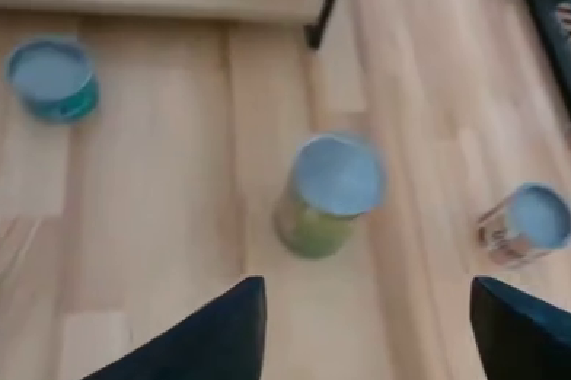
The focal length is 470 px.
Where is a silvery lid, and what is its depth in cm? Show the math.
Position in the image: (338, 166)
Edges: (293, 174), (383, 174)
Size in pixels = 383 - 293 = 90 px
True size ≈ 6.5 cm
Distance from the camera = focal length × true size / size in pixels = 470 × 6.5 / 90 = 33.9 cm
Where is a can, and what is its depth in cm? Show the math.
Position in the image: (50, 69)
Edges: (33, 38), (75, 121)
Size in pixels = √((75 - 33)² + (121 - 38)²) = 93 px
True size ≈ 7.5 cm
Distance from the camera = focal length × true size / size in pixels = 470 × 7.5 / 93 = 37.9 cm
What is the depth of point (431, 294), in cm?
42.1
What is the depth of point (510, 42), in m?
0.583
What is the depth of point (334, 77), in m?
0.492
